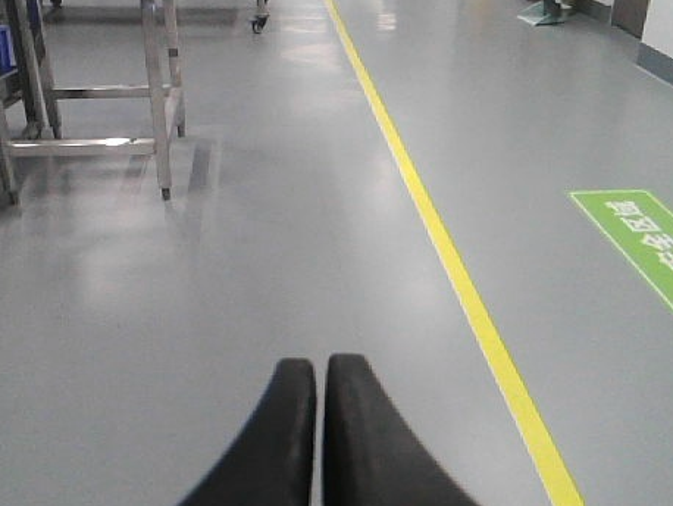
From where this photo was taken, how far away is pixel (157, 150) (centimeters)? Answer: 221.5
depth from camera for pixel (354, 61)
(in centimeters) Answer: 376.0
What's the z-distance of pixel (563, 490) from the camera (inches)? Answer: 51.8
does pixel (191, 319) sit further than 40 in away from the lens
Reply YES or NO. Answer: YES
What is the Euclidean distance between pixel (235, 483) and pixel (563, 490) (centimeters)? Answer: 136.0
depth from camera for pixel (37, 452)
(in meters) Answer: 1.365
